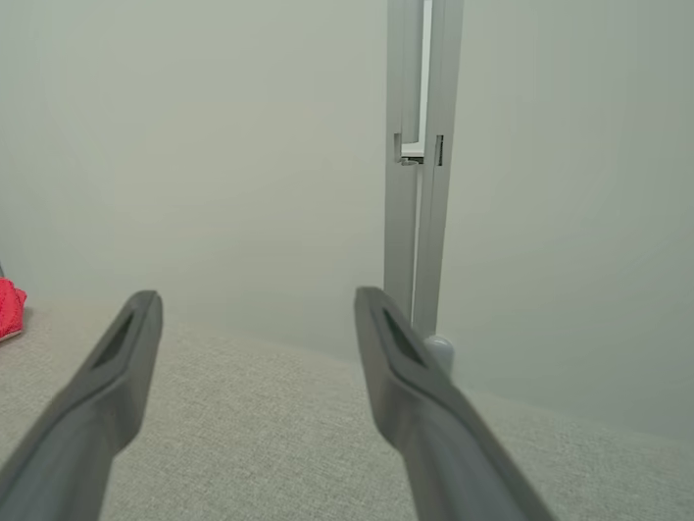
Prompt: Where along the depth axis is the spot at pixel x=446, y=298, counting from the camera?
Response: It's 66.6cm away.

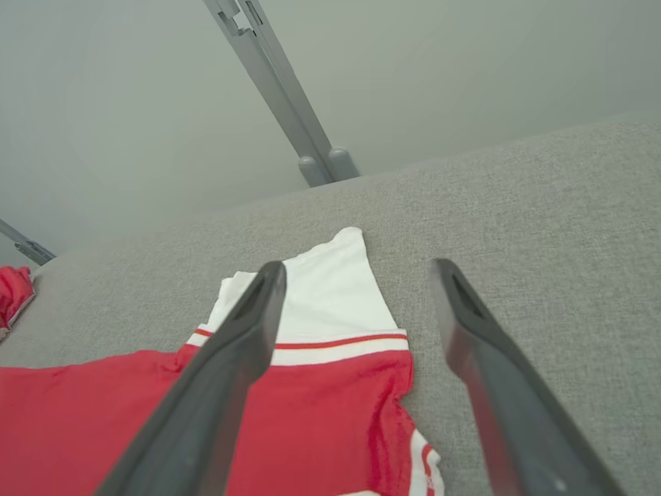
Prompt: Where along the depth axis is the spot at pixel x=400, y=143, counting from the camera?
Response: It's 64.2cm away.

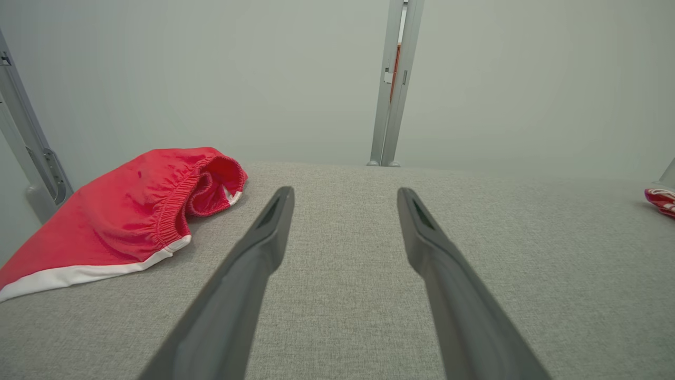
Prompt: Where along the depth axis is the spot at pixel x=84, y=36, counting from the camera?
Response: It's 61.1cm away.

